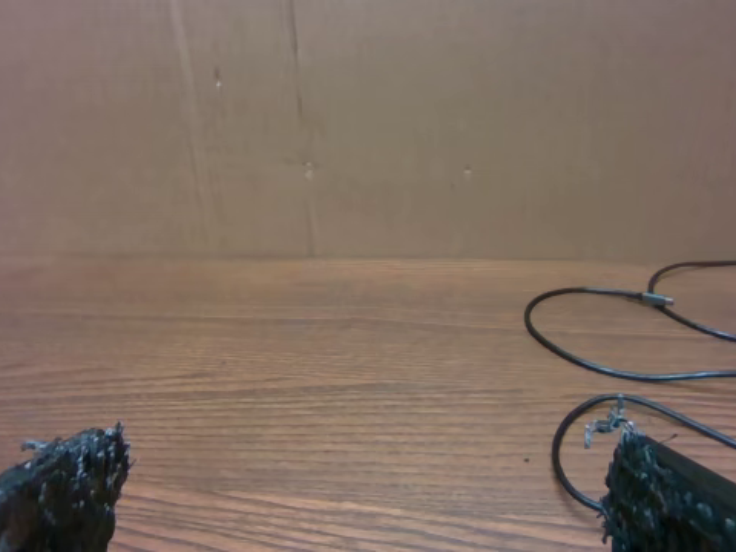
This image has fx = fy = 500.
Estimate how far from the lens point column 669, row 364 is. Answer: approx. 16 in
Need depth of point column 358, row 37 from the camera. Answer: approx. 21 in
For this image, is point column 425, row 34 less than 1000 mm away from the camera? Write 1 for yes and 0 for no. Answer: 1
